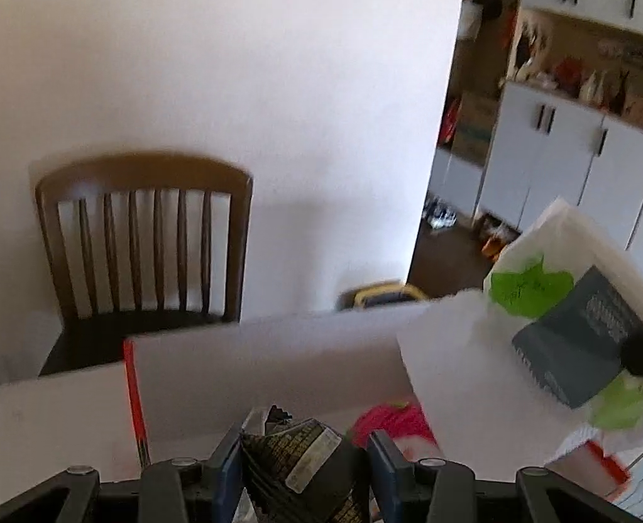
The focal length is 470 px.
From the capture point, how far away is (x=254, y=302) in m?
1.294

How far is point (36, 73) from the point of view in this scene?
0.750m

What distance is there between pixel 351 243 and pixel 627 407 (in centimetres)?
119.8

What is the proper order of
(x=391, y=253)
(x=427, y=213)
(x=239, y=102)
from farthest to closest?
(x=427, y=213) > (x=391, y=253) > (x=239, y=102)

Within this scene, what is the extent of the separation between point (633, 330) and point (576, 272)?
0.037 meters

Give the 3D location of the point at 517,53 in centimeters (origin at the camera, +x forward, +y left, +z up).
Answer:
(228.4, -107.9, 118.7)

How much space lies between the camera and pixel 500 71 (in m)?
2.501

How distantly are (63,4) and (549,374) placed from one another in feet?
3.169

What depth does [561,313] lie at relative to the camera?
189mm

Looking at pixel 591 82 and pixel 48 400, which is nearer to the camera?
pixel 48 400

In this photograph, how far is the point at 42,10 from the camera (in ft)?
2.278

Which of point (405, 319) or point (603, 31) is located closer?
point (405, 319)

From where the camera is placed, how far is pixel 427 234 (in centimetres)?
268.9

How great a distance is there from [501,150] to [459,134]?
34.3cm

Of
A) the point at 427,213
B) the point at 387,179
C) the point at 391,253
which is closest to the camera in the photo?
the point at 387,179

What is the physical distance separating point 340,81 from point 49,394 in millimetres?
966

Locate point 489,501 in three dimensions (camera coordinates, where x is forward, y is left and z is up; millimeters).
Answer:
(82, -35, -47)

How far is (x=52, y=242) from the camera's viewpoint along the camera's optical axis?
0.857 metres

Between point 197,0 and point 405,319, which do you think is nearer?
point 405,319

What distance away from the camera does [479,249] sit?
2582mm

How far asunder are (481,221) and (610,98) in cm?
108.9

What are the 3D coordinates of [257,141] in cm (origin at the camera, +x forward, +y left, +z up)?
(107.2, 14.7, 28.4)

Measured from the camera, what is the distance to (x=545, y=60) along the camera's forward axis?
2.368 m
